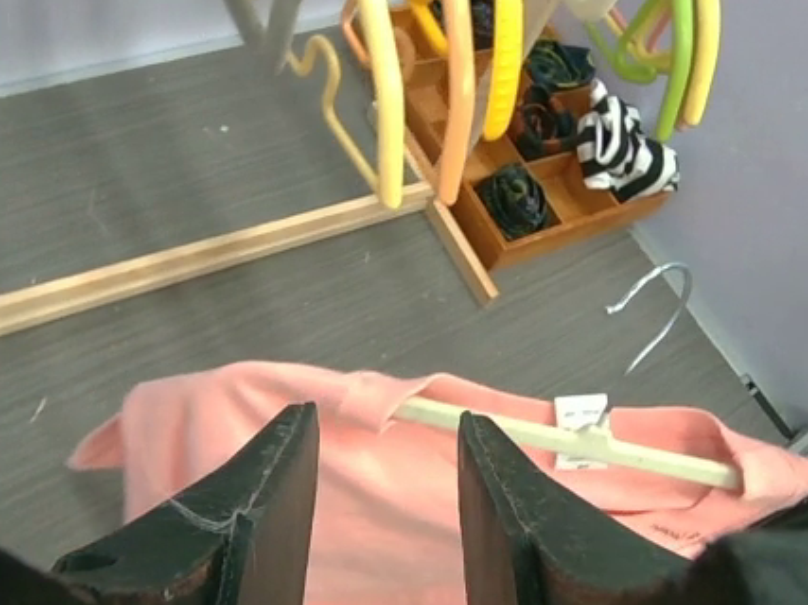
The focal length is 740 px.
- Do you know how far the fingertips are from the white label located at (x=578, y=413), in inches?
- The gap is 8.0 inches.
